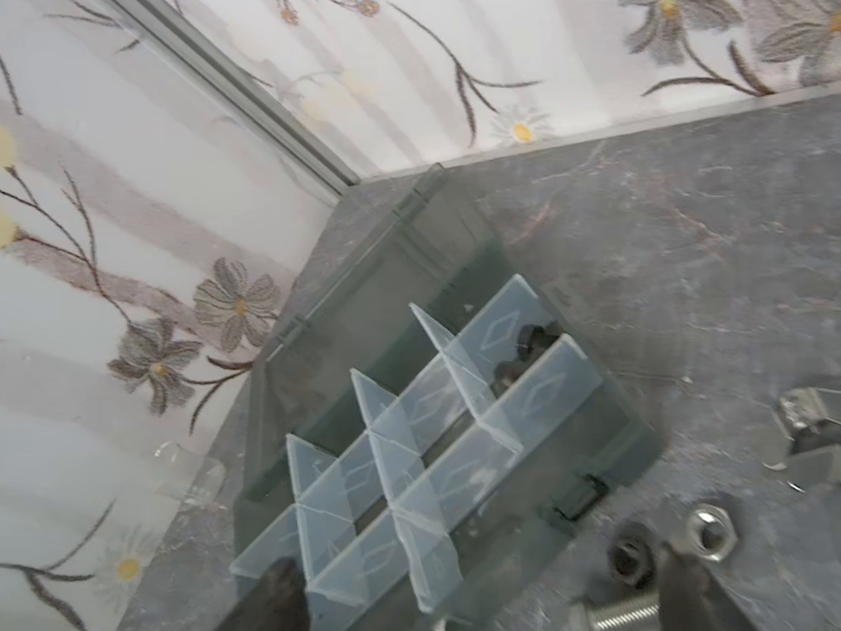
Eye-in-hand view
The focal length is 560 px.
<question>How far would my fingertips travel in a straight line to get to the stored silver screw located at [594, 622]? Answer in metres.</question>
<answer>Roughly 0.225 m.</answer>
